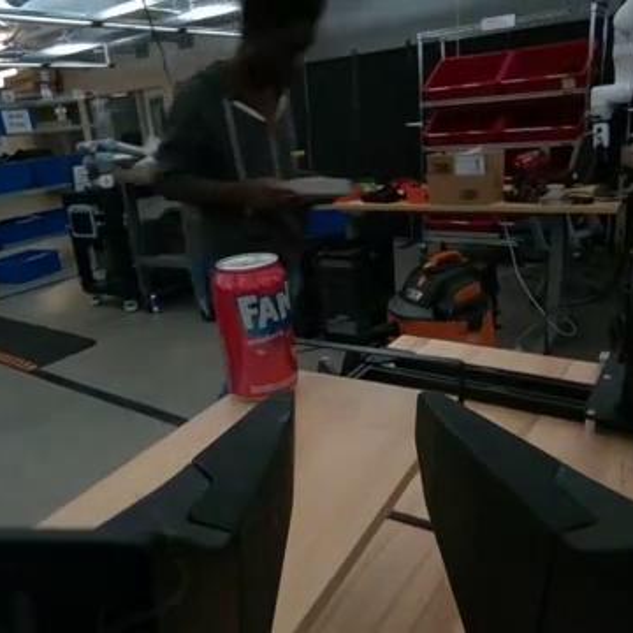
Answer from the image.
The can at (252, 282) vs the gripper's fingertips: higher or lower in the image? Higher
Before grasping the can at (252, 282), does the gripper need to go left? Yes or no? Yes
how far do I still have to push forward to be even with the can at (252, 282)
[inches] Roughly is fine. About 14 in
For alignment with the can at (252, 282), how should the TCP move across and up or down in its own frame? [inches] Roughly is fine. 2 in to the left; 3 in down
